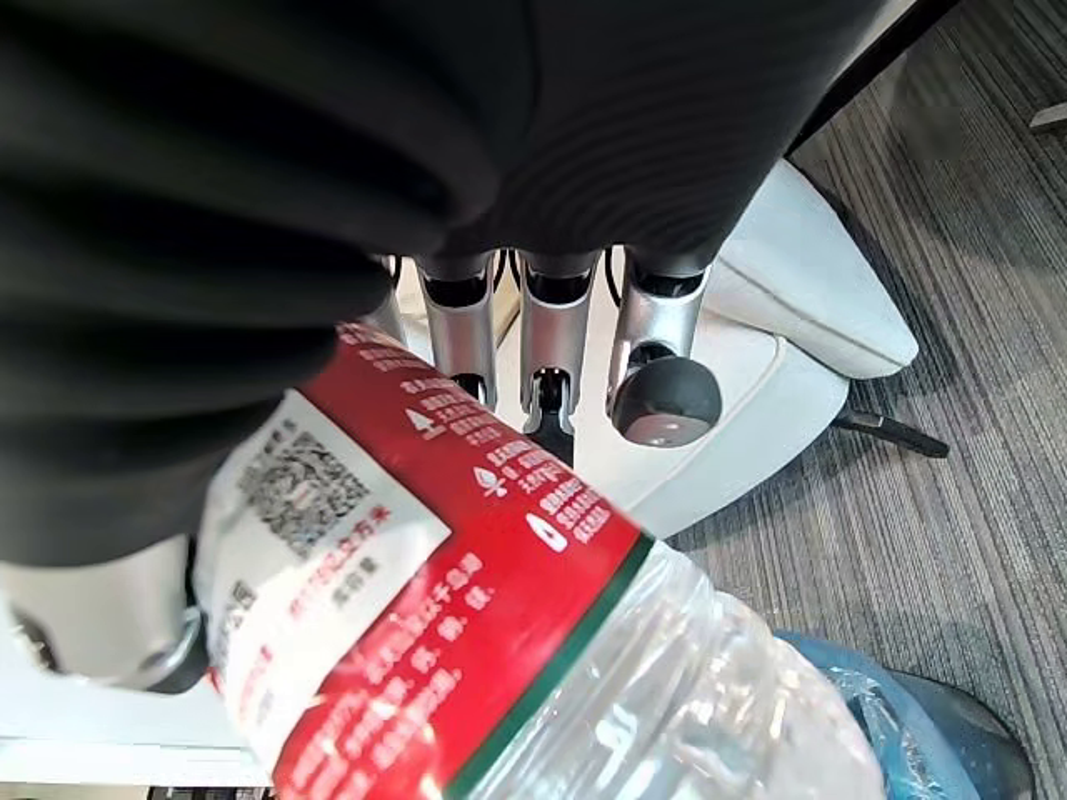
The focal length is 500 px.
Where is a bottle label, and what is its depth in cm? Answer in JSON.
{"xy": [409, 574], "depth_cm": 7.2}
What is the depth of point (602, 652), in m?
0.067
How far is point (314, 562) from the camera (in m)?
0.075
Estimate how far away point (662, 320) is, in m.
0.117
